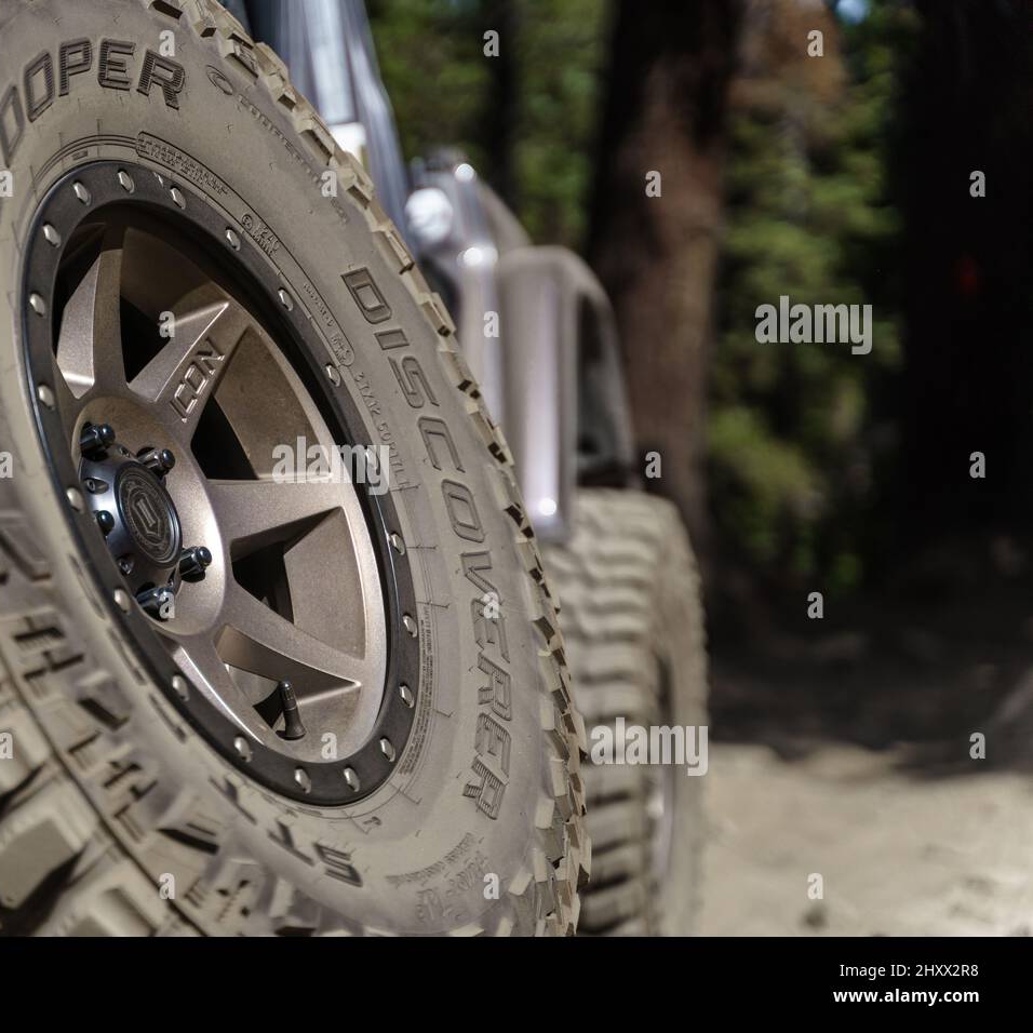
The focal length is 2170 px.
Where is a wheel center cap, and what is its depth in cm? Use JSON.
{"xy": [148, 513], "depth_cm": 152.9}
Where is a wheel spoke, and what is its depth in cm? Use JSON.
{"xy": [95, 323], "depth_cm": 154.2}
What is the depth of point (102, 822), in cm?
127.1
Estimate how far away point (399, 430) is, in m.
1.747
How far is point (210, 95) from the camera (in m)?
1.651
